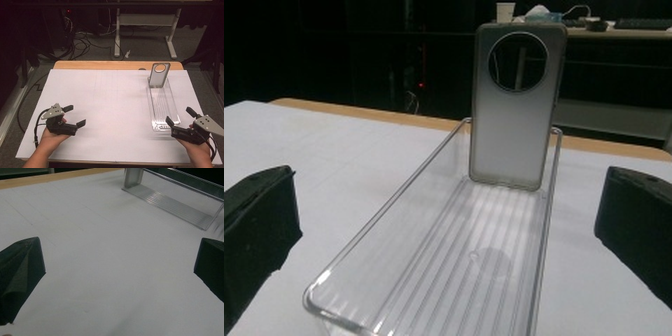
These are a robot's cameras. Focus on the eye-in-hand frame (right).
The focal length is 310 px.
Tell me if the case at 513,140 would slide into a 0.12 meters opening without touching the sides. yes
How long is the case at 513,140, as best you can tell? About 0.167 meters, I think.
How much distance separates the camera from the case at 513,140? Around 0.322 meters.
